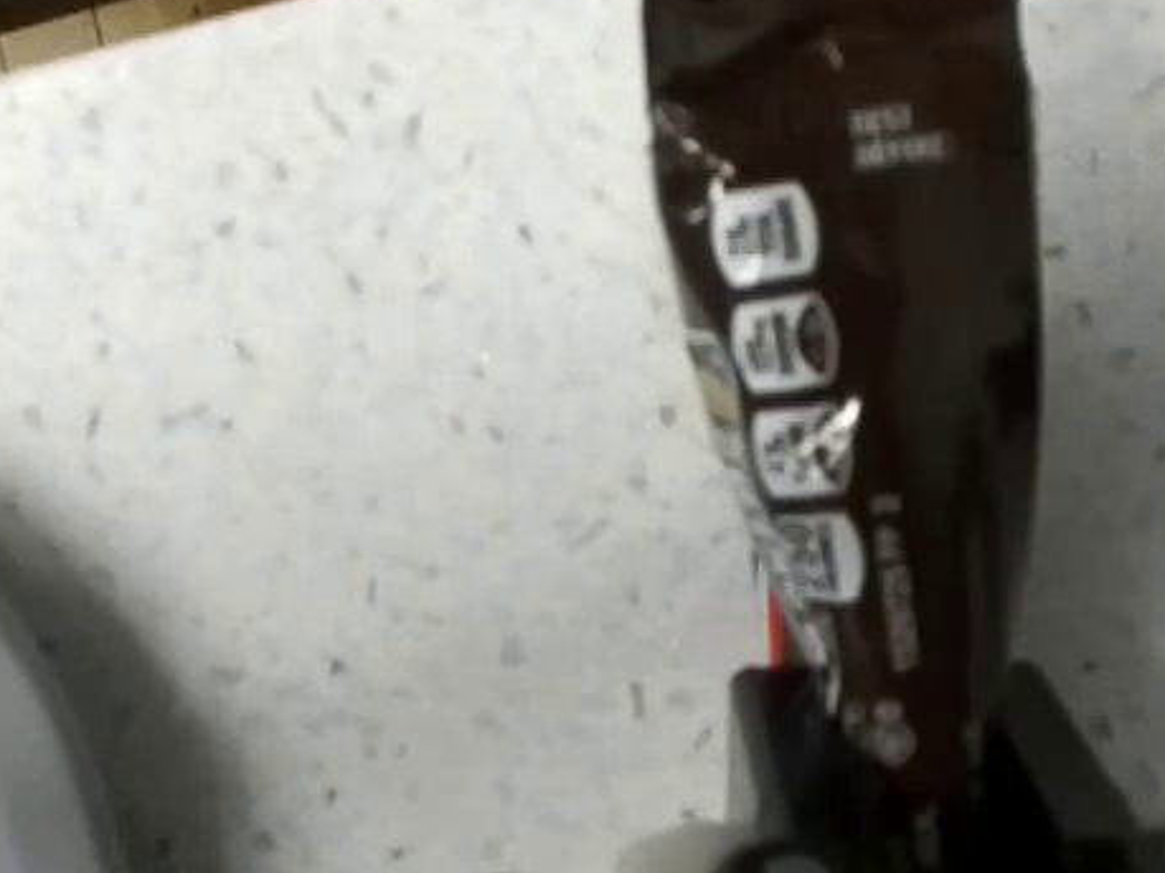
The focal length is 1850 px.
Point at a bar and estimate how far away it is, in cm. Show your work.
Position in the image: (859, 229)
Endpoints: (691, 357), (1036, 335)
Apparent size = √((1036 − 691)² + (357 − 335)²) = 346 px
True size ≈ 2.6 cm
Depth = focal length × true size ÷ apparent size = 1850 × 2.6 ÷ 346 = 13.9 cm
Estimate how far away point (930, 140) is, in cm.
13.2
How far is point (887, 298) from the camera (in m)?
0.134
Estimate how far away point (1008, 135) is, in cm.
13.5
